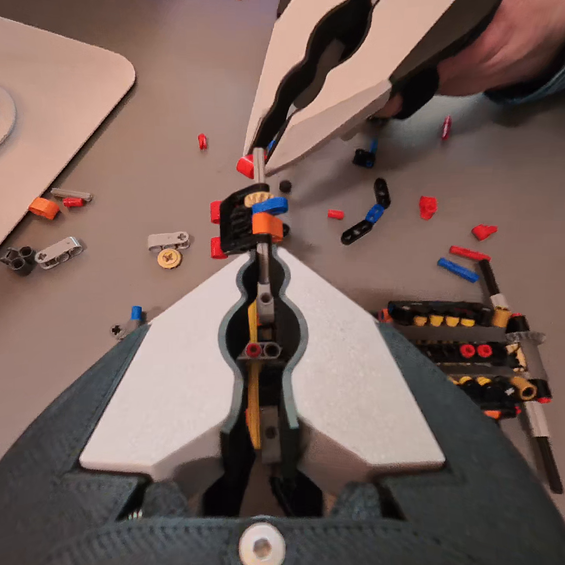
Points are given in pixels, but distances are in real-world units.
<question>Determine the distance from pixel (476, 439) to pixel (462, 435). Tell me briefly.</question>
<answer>Somewhere around 0.1 inches.</answer>
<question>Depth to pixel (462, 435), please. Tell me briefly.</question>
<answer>2.7 inches, roughly.</answer>
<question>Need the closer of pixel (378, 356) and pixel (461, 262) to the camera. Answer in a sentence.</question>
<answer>I'd say pixel (378, 356).</answer>
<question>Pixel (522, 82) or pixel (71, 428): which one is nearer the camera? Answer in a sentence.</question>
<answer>Pixel (71, 428) is the nearer one.</answer>
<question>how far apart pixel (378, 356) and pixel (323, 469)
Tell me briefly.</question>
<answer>Close to 1.1 inches.</answer>
